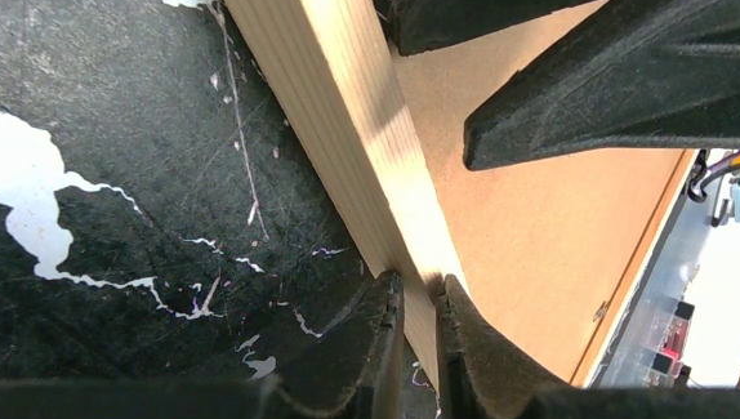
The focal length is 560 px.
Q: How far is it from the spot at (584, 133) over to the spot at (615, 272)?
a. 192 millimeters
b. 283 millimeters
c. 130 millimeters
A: b. 283 millimeters
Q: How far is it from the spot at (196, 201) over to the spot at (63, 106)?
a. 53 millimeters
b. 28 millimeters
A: b. 28 millimeters
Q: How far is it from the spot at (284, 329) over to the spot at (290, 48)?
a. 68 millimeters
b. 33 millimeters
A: a. 68 millimeters
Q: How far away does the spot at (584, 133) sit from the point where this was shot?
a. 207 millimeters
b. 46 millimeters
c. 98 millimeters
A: c. 98 millimeters
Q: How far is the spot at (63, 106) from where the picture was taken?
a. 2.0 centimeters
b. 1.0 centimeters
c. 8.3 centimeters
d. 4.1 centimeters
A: c. 8.3 centimeters
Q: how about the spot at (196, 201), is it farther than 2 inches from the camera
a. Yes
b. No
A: a. Yes
